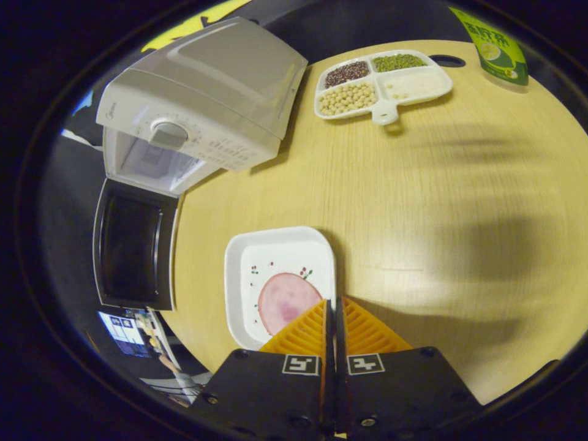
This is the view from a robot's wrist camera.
### How far does the camera sit from the white square plate at x=277, y=257? Roughly is fine.
192 mm

### depth of pixel x=479, y=274
Roughly is fine.
80 mm

### What's the depth to the pink ham slice at x=286, y=299? Roughly is fine.
171 mm

